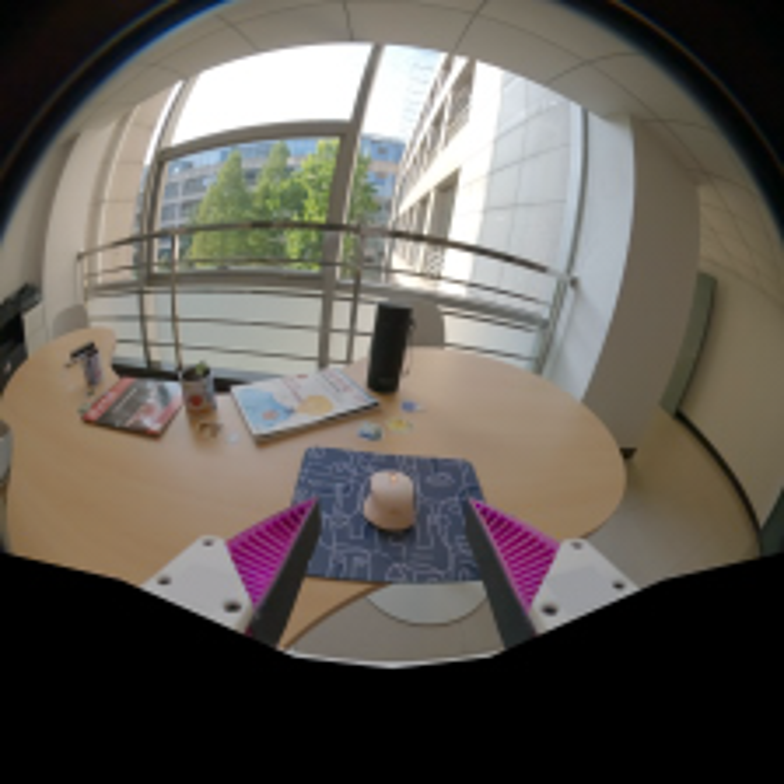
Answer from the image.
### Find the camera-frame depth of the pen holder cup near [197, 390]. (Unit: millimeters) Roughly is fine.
510

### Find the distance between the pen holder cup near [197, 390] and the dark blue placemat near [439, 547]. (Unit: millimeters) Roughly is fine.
511

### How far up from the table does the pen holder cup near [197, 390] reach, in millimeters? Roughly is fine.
83

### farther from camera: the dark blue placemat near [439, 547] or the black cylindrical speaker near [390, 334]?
black cylindrical speaker

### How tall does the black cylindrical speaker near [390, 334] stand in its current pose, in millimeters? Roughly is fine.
197

